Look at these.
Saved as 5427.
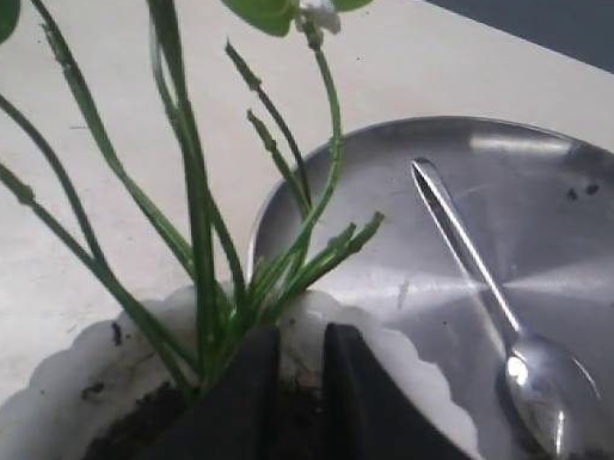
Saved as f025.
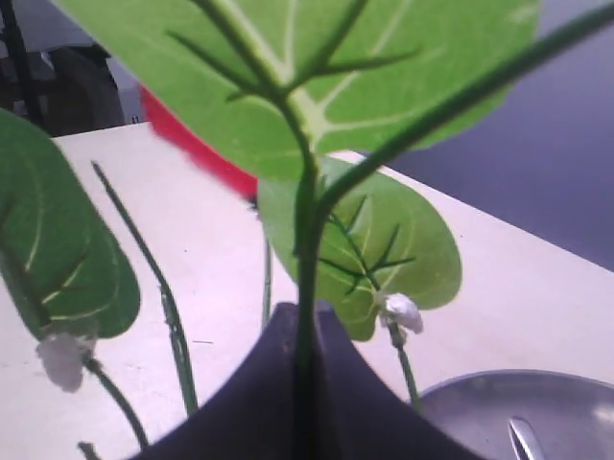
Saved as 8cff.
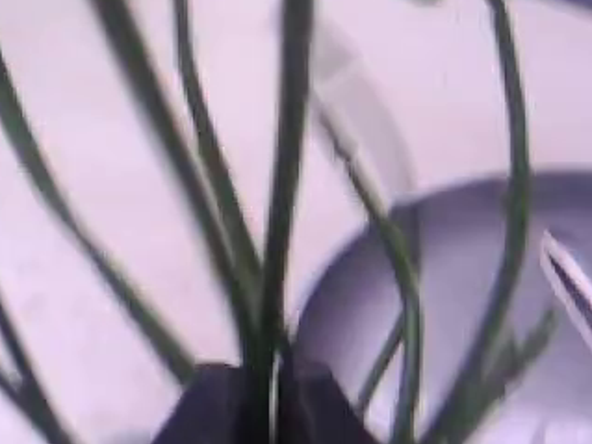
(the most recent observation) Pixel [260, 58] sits 47.6 cm from the camera.
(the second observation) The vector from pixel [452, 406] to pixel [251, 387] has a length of 24.8 cm.
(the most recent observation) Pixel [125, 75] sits 45.5 cm from the camera.
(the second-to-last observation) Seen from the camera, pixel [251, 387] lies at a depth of 7.8 cm.
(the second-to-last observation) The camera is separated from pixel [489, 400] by 29.0 cm.
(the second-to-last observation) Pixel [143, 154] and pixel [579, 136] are 65.8 cm apart.
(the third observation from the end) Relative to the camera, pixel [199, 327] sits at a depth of 17.2 cm.
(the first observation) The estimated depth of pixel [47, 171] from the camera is 34.4 cm.
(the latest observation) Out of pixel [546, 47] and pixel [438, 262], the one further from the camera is pixel [546, 47].
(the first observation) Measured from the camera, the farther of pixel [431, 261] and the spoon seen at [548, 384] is pixel [431, 261].
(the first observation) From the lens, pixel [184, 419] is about 8.2 cm away.
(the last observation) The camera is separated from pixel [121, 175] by 38.2 cm.
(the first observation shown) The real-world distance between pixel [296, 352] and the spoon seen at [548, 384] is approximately 13.7 cm.
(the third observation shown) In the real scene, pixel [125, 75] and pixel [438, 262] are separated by 20.0 cm, point to point.
